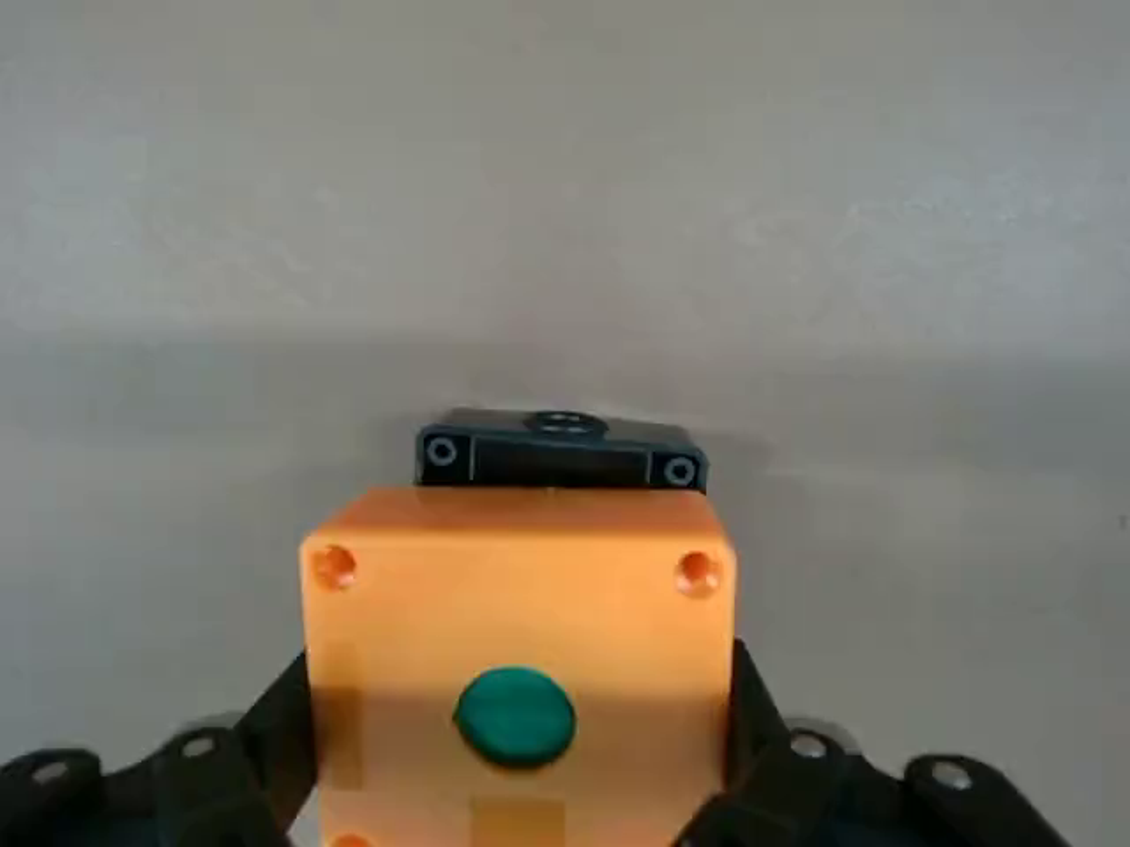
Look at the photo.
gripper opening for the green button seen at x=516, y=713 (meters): 0.021
